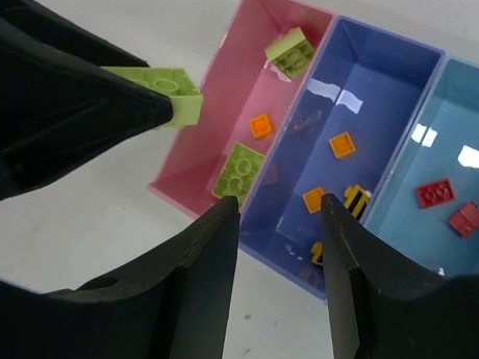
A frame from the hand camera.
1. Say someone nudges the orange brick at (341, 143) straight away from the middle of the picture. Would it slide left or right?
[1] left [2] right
[2] right
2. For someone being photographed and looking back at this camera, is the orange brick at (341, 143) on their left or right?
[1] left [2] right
[1] left
